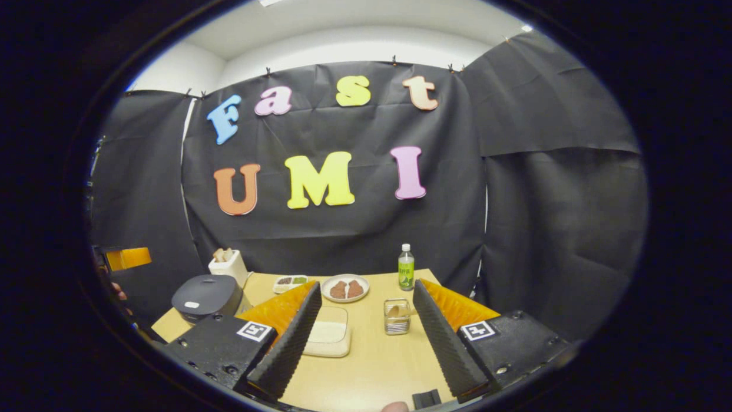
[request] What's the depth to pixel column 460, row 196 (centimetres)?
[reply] 100.7 cm
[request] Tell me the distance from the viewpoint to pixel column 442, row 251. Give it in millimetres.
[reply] 1030 mm
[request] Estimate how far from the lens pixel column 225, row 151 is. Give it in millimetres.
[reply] 806 mm
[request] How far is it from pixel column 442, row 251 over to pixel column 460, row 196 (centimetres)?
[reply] 38.3 cm
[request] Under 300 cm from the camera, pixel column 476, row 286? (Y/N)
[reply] Y
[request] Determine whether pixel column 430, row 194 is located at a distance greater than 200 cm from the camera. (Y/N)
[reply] N
